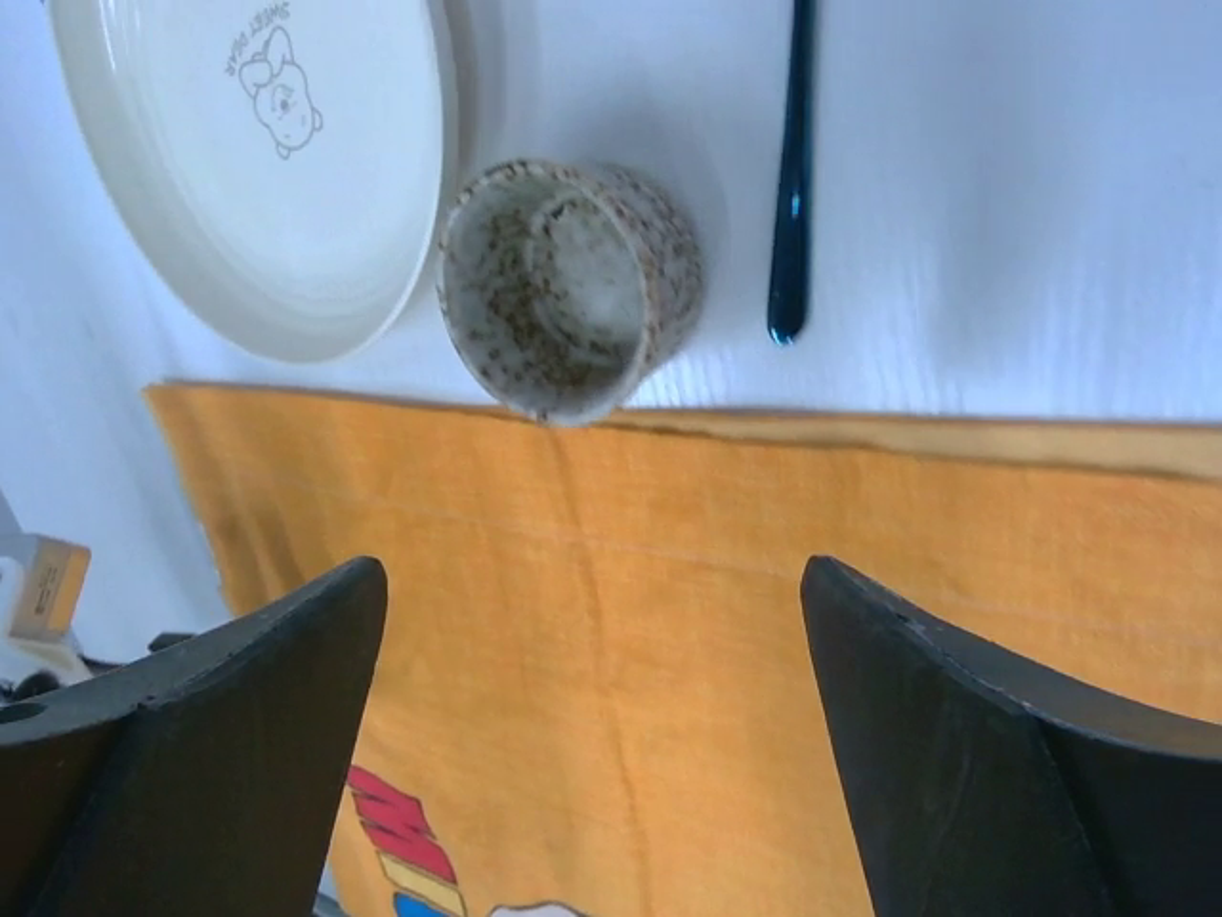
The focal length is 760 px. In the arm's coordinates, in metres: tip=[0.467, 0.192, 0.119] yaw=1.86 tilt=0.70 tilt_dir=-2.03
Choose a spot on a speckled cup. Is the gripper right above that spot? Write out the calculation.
Speckled cup: pixel (566, 287)
Going straight down, the gripper lands at: (769, 415)
Offset right in the image ≈ -0.072 m
Offset up in the image ≈ 0.030 m
Image right, in the arm's axes = (cos(yaw), sin(yaw)) = (cos(1.86), sin(1.86)) = (-0.285, 0.958)
Image up, in the arm's axes = (-sin(yaw), cos(yaw)) = (-0.958, -0.285)
Move = offset right × image right + offset up × image up = -0.072 × (-0.285, 0.958) + 0.030 × (-0.958, -0.285) = (-0.008, -0.078) m
Target = tip + move = (0.467, 0.192) + (-0.008, -0.078) = (0.459, 0.114) m
Distance to move = √((-0.008)² + (-0.078)²) = 0.078 m
Lined up (within 0.02 m)? 0.078 ≥ 0.02, so no
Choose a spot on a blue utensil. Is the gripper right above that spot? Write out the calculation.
Blue utensil: pixel (791, 172)
Going straight down, the gripper lands at: (769, 415)
Offset right in the image ≈ -0.001 m
Offset up in the image ≈ 0.068 m
Image right, in the arm's axes = (cos(yaw), sin(yaw)) = (cos(1.86), sin(1.86)) = (-0.285, 0.958)
Image up, in the arm's axes = (-sin(yaw), cos(yaw)) = (-0.958, -0.285)
Move = offset right × image right + offset up × image up = -0.001 × (-0.285, 0.958) + 0.068 × (-0.958, -0.285) = (-0.065, -0.020) m
Target = tip + move = (0.467, 0.192) + (-0.065, -0.020) = (0.402, 0.172) m
Distance to move = √((-0.065)² + (-0.020)²) = 0.068 m
Lined up (within 0.02 m)? 0.068 ≥ 0.02, so no
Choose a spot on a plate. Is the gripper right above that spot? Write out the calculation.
Plate: pixel (268, 172)
Going straight down, the gripper lands at: (769, 415)
Offset right in the image ≈ -0.208 m
Offset up in the image ≈ 0.061 m
Image right, in the arm's axes = (cos(yaw), sin(yaw)) = (cos(1.86), sin(1.86)) = (-0.285, 0.958)
Image up, in the arm's axes = (-sin(yaw), cos(yaw)) = (-0.958, -0.285)
Move = offset right × image right + offset up × image up = -0.208 × (-0.285, 0.958) + 0.061 × (-0.958, -0.285) = (0.001, -0.217) m
Target = tip + move = (0.467, 0.192) + (0.001, -0.217) = (0.468, -0.025) m
Distance to move = √(0.001² + (-0.217)²) = 0.217 m
Lined up (within 0.02 m)? 0.217 ≥ 0.02, so no
